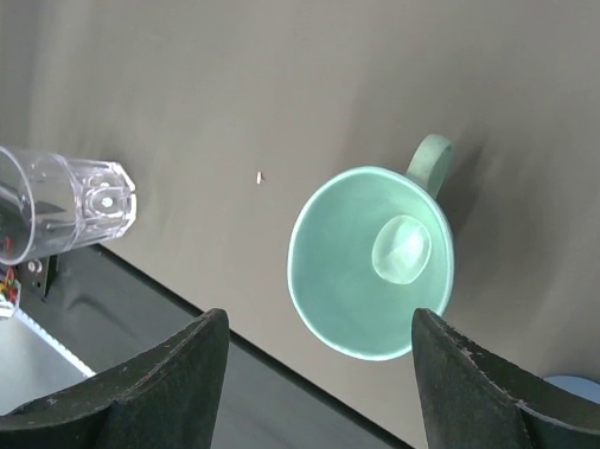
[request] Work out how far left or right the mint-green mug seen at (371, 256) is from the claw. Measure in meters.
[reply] Right by 0.029 m
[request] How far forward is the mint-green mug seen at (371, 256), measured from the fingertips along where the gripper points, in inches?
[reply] About 3.9 in
